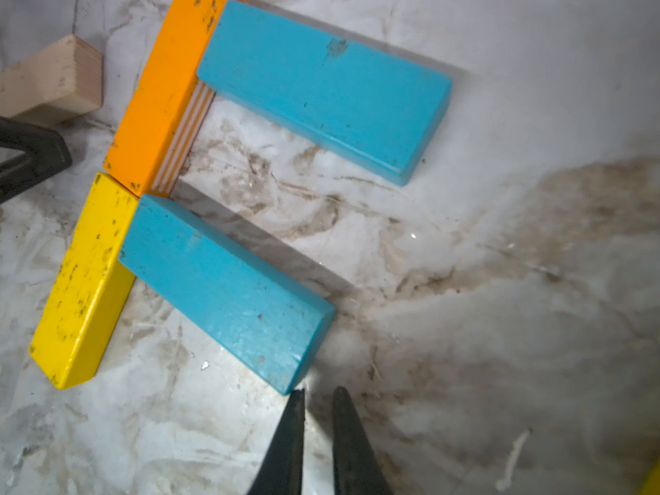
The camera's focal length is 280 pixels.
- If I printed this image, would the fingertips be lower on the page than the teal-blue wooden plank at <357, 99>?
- Yes.
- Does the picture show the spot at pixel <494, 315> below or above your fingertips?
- The spot at pixel <494, 315> appears above the fingertips in the picture.
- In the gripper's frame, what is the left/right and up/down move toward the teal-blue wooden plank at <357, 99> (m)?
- You'd move 0.011 m to the right and 0.087 m up.
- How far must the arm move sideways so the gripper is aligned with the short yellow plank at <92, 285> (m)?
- Around 0.100 m to the left.
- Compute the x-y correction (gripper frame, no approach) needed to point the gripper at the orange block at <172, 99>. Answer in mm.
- The in-plane displacement from the gripper axis to the orange block at <172, 99> amounts to 60 mm to the left and 87 mm up.
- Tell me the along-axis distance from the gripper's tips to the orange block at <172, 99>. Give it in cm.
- 6.2 cm from the fingertips.
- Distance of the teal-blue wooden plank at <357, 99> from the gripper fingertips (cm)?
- 9.4 cm from the fingertips.
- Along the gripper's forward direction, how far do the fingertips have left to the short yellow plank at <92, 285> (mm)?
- 38 mm ahead.
